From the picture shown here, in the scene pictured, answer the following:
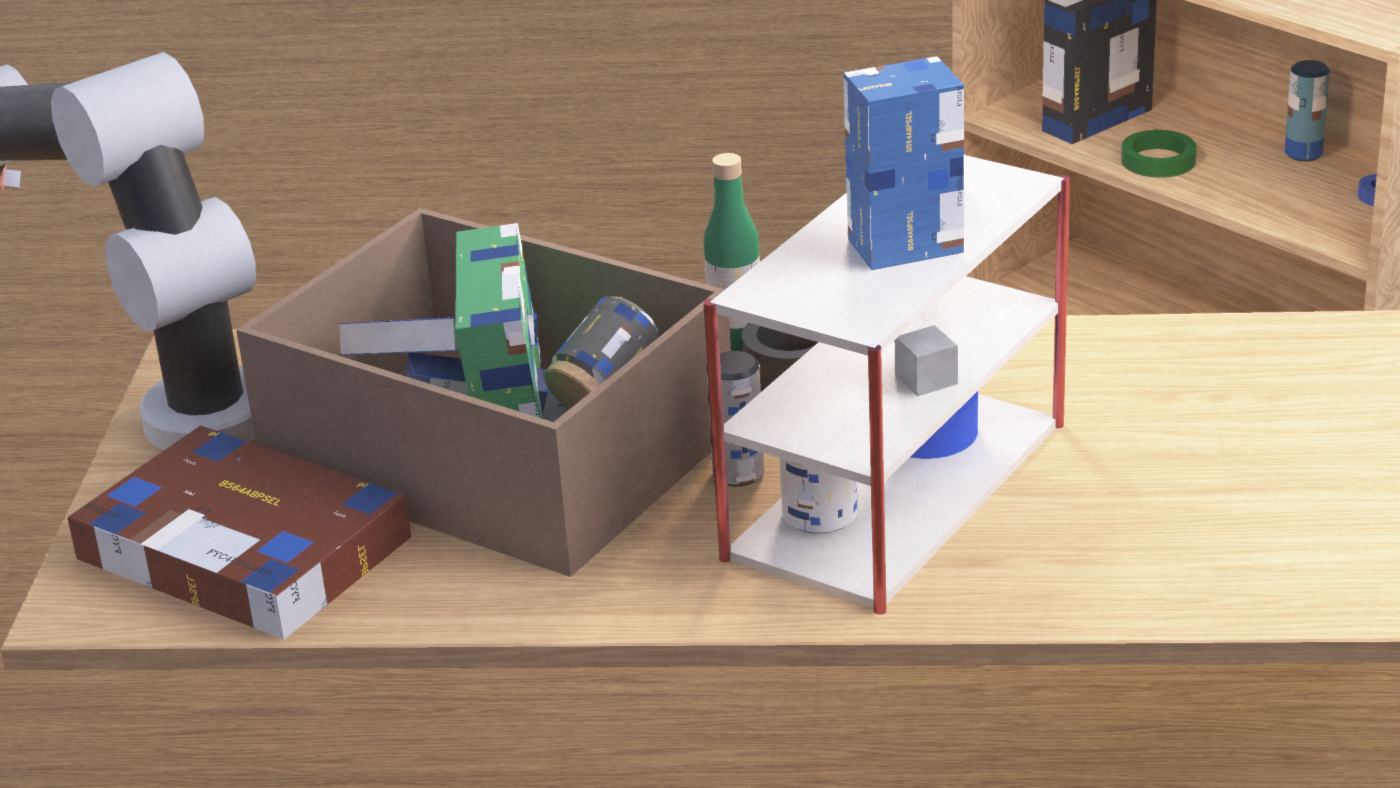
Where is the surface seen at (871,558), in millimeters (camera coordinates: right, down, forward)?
(165, 159, 2430)

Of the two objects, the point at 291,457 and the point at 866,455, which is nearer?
the point at 866,455

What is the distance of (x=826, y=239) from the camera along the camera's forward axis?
2.401 m

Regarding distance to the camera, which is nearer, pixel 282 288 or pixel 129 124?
pixel 129 124

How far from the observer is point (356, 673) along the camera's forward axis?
367.2cm

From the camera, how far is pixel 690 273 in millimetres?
4648

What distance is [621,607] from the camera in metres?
2.402

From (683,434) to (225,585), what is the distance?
487mm

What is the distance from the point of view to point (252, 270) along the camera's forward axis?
2626mm

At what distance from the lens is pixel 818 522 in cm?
245.6

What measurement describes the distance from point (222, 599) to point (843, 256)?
0.677 meters

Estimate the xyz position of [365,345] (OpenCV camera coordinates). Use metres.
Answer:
(-0.343, -0.050, 2.584)

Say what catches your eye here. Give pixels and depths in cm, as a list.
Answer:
- jar [599,349]: 252.5 cm

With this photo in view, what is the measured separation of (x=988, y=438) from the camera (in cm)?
260.0

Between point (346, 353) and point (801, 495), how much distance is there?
510 millimetres

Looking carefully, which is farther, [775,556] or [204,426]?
[204,426]

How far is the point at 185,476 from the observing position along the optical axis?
8.349 feet

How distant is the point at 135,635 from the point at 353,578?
213mm
